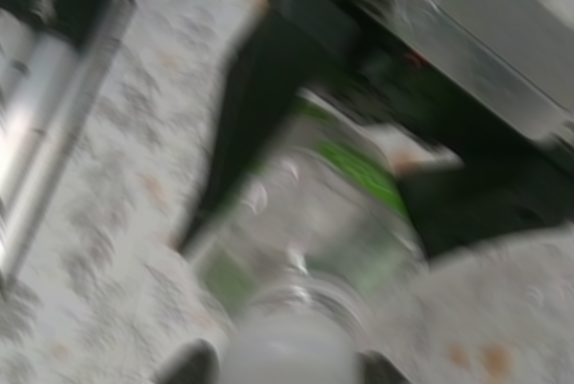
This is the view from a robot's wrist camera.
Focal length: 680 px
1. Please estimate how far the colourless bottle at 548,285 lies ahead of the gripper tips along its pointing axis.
around 19.8 cm
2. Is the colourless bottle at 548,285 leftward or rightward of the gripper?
right
